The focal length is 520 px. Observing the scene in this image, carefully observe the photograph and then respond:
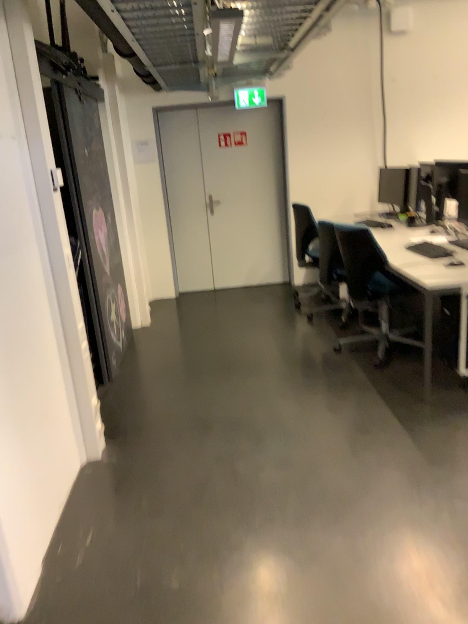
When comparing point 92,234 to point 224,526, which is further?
point 92,234

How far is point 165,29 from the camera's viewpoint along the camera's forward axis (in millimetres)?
2904

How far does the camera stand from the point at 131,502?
2.41 meters

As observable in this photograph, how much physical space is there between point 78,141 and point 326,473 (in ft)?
9.50

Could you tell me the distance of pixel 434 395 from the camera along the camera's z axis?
3.11 meters

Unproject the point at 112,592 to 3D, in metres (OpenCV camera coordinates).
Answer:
(-0.44, 1.06, 1.92)

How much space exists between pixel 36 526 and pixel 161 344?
2.32 metres

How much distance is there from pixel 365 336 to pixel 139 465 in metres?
2.06

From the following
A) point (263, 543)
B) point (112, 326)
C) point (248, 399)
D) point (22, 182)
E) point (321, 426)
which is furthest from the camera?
point (112, 326)

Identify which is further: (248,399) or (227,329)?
(227,329)

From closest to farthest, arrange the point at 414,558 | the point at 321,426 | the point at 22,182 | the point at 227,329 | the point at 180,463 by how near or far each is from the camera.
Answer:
the point at 414,558, the point at 22,182, the point at 180,463, the point at 321,426, the point at 227,329

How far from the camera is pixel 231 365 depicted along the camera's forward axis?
3816mm

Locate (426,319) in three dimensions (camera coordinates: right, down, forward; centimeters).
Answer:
(110, 8, 298)

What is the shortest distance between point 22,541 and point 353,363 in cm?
244

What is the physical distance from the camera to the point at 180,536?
217 centimetres

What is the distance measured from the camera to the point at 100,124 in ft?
13.4

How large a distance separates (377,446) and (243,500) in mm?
777

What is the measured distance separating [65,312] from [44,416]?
569 mm

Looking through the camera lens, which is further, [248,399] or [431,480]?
[248,399]

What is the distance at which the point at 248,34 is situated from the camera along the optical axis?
132 inches

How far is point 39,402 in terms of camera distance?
2.24 metres

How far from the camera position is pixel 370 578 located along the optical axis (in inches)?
74.4

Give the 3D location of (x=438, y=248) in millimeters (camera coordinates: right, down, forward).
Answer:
(1419, -390, 3602)
